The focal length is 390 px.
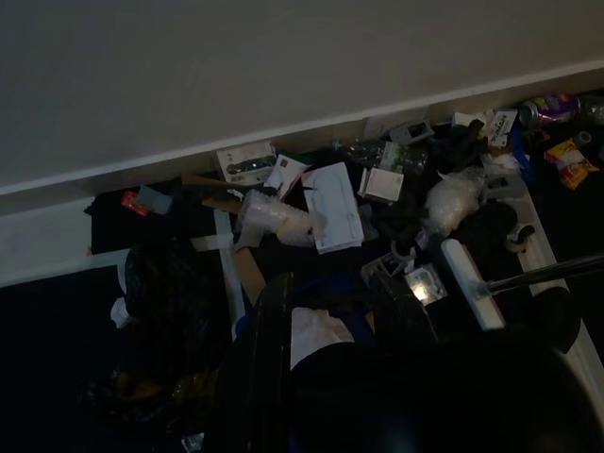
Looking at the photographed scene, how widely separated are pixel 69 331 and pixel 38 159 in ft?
0.966

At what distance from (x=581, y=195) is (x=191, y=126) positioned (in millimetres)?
668

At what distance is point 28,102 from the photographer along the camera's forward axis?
0.487 meters

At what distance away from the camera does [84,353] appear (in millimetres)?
647

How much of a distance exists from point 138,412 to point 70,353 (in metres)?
0.177

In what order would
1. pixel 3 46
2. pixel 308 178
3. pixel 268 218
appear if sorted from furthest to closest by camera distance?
pixel 308 178 → pixel 268 218 → pixel 3 46

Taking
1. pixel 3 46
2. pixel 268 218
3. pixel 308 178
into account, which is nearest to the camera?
pixel 3 46

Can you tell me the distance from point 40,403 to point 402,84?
2.583 ft

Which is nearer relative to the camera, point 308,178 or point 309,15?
point 309,15

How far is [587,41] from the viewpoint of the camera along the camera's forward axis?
60.0 centimetres

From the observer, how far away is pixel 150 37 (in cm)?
43.5

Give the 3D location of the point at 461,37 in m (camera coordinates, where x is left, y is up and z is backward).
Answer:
(-0.220, 0.267, -0.535)

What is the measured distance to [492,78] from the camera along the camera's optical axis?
64.3 centimetres

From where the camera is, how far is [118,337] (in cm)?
65.1

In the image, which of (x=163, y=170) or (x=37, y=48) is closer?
(x=37, y=48)

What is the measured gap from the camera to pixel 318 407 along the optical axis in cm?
8.8

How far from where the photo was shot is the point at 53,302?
0.673 meters

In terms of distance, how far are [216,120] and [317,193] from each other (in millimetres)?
212

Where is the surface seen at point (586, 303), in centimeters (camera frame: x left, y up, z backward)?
(-45.6, -12.4, -61.9)

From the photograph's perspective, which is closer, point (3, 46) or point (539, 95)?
point (3, 46)

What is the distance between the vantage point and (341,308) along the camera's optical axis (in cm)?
62.3

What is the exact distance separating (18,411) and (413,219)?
2.380 ft

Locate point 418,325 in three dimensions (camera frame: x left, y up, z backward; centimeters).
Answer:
(-3.2, -2.8, -10.7)
